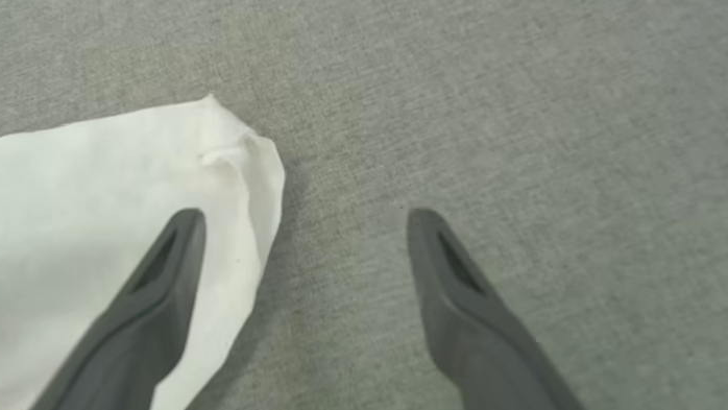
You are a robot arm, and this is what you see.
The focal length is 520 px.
- how much further is the spot at pixel [591, 170] than the spot at pixel [432, 267] from the cam
- around 6.3cm
- What is the depth value of the spot at pixel [85, 159]?
- around 14.3cm
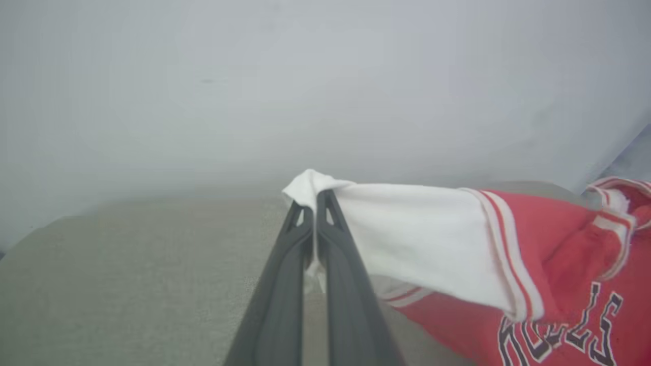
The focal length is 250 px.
- how much further is the spot at pixel [191, 153] than the spot at pixel [177, 37] from the cam
- around 13.4cm
- What is the depth value of the spot at pixel [186, 308]?
- around 27.4cm
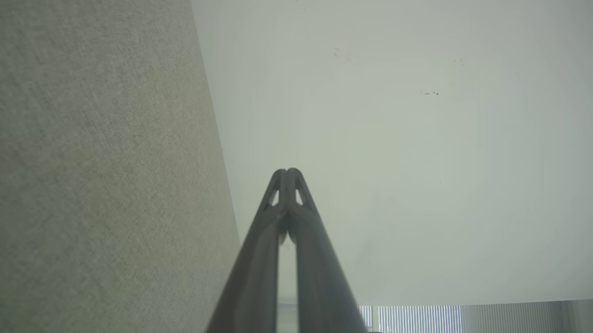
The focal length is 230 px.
- how much further is the spot at pixel [265, 25] than the spot at pixel [69, 234] from the cam
- around 35.9cm
- What is the depth value of the spot at pixel [101, 293]?
- around 15.9cm
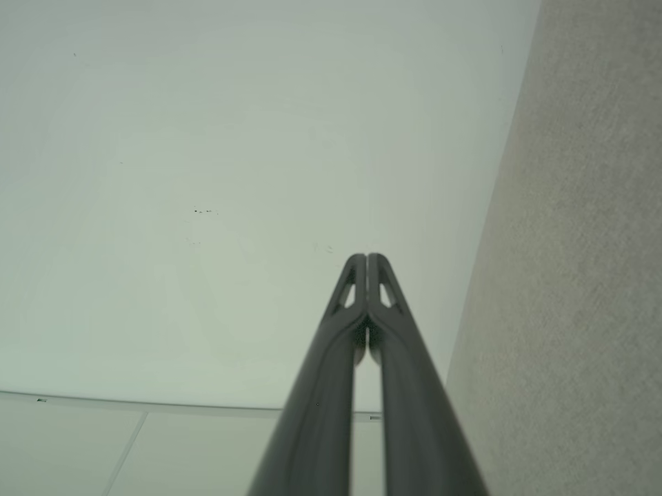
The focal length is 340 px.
- how much further is the spot at pixel [487, 34] than the spot at pixel [544, 159] from the cam
- around 21.2cm
- What is the depth value of the spot at pixel [602, 117]?
- around 17.9cm
